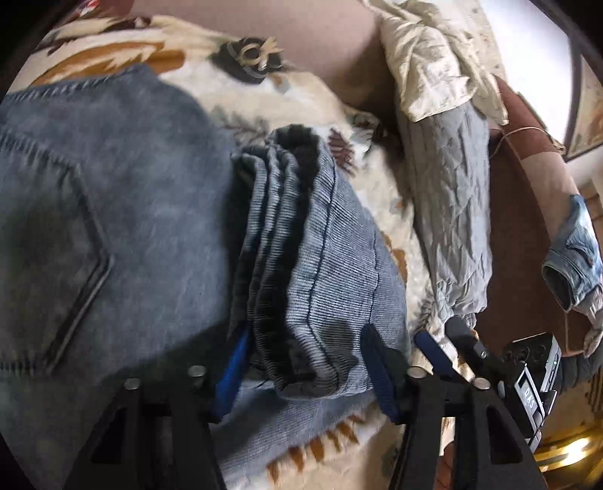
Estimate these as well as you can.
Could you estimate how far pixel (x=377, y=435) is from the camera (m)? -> 0.175 m
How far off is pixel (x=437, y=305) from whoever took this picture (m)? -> 0.370 m
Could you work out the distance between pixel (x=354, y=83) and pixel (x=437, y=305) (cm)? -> 42.1 cm
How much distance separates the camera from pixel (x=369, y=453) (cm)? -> 16.3 cm
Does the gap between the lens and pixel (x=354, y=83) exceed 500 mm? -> No
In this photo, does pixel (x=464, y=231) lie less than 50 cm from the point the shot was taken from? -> Yes
